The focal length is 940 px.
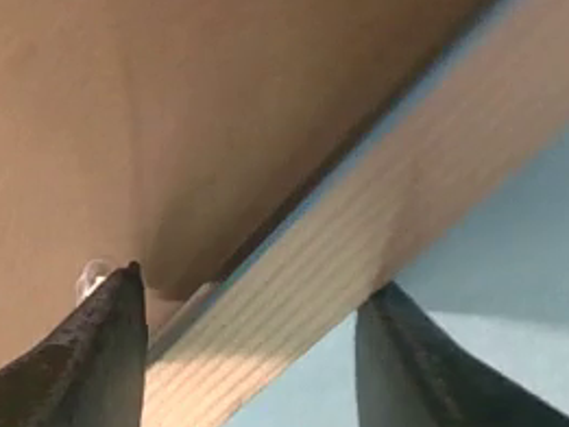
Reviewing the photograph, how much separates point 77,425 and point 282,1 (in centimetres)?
6.7

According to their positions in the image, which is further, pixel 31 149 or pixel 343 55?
pixel 31 149

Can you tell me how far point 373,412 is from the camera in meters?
0.121

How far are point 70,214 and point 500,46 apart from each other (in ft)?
0.264

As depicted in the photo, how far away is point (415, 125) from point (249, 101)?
0.102 ft

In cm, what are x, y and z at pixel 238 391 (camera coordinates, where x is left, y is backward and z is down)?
(0.7, -14.4, 2.7)

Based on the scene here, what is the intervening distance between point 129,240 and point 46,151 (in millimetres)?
20

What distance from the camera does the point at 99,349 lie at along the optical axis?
108 millimetres

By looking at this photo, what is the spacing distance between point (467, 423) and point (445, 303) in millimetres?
62

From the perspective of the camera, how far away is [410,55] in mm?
127

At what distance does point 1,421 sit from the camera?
87 mm

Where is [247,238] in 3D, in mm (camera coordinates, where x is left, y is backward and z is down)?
(6, -149, 4)

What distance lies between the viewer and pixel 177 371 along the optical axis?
0.143 metres

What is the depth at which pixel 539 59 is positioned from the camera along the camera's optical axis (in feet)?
0.360

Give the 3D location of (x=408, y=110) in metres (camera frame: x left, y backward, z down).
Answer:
(-0.015, -0.115, -0.013)

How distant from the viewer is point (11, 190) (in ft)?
0.523

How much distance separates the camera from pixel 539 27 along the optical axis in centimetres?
10.8

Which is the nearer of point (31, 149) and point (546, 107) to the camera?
point (546, 107)

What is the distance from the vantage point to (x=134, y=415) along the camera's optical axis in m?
0.128

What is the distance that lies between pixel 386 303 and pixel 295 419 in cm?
5.4
